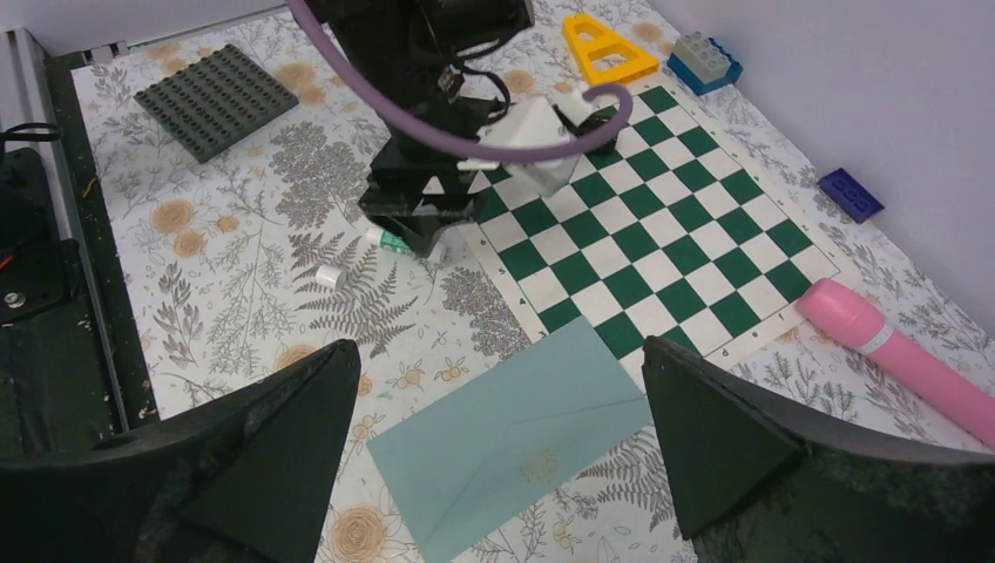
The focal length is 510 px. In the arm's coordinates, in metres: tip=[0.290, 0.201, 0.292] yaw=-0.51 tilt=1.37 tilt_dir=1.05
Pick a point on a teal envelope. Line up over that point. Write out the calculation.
Teal envelope: at (481, 452)
Going straight down, the gripper lands at: (485, 482)
Error right in the image ≈ -0.003 m
Error up in the image ≈ 0.024 m
Image right, in the arm's axes = (cos(yaw), sin(yaw)) = (cos(-0.51), sin(-0.51)) = (0.873, -0.488)
Image up, in the arm's axes = (-sin(yaw), cos(yaw)) = (0.488, 0.873)
Move = error right × image right + error up × image up = -0.003 × (0.873, -0.488) + 0.024 × (0.488, 0.873) = (0.009, 0.022) m
New position = tip + move = (0.290, 0.201) + (0.009, 0.022) = (0.299, 0.223) m
Length of the move = √(0.009² + 0.022²) = 0.024 m
Lined up to begin with (within 0.02 m)? 0.024 ≥ 0.02, so no
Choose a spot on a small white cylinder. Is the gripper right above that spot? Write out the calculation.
Small white cylinder: at (330, 276)
Going straight down, the gripper lands at: (485, 482)
Error right in the image ≈ -0.141 m
Error up in the image ≈ 0.173 m
Image right, in the arm's axes = (cos(yaw), sin(yaw)) = (cos(-0.51), sin(-0.51)) = (0.873, -0.488)
Image up, in the arm's axes = (-sin(yaw), cos(yaw)) = (0.488, 0.873)
Move = error right × image right + error up × image up = -0.141 × (0.873, -0.488) + 0.173 × (0.488, 0.873) = (-0.039, 0.220) m
New position = tip + move = (0.290, 0.201) + (-0.039, 0.220) = (0.251, 0.421) m
Length of the move = √((-0.039)² + 0.220²) = 0.223 m
Lined up (within 0.02 m)? 0.223 ≥ 0.02, so no
